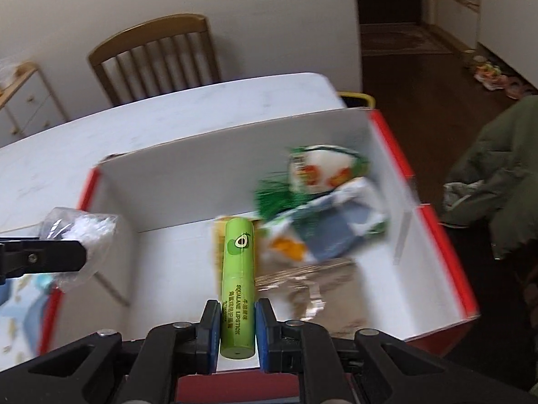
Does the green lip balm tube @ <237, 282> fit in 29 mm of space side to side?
yep

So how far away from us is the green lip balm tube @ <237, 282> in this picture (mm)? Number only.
135

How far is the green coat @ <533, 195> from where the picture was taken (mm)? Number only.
420

